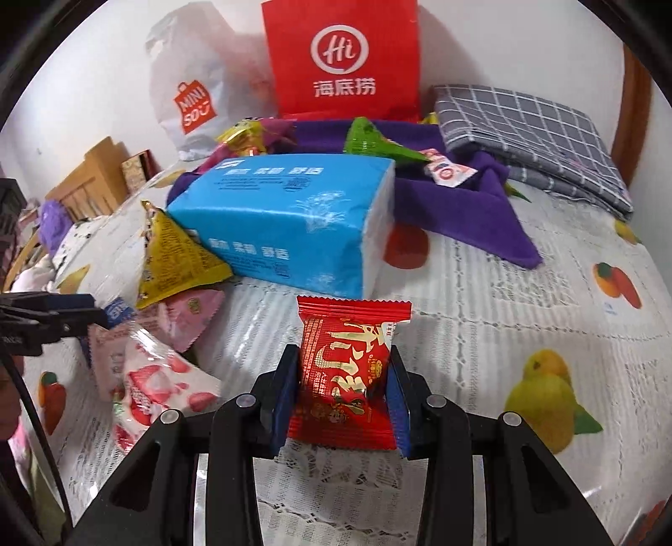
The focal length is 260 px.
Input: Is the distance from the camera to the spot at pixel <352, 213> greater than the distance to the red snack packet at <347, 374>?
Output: Yes
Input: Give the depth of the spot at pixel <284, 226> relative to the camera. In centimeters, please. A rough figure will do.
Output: 13 cm
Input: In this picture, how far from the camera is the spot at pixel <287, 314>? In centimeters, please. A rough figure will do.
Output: 15 cm
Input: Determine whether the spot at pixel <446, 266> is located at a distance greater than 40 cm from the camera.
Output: No
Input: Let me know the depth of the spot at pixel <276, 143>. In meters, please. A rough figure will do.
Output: 0.27 m
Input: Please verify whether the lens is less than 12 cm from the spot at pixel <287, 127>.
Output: No
